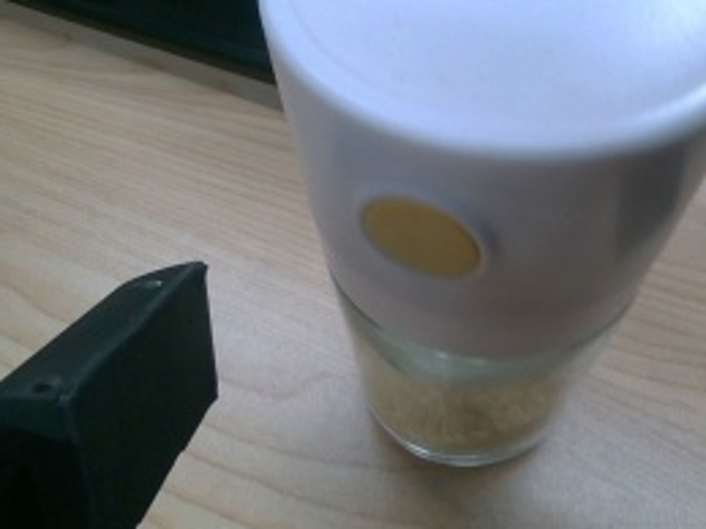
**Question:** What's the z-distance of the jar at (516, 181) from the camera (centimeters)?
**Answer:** 6.7

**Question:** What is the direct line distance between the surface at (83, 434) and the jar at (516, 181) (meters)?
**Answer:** 0.054

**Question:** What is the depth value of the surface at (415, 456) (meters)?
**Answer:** 0.165

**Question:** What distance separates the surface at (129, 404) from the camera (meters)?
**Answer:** 0.074

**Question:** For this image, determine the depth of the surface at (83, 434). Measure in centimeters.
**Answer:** 6.6

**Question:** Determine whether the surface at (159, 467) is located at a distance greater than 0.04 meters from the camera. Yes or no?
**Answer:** yes

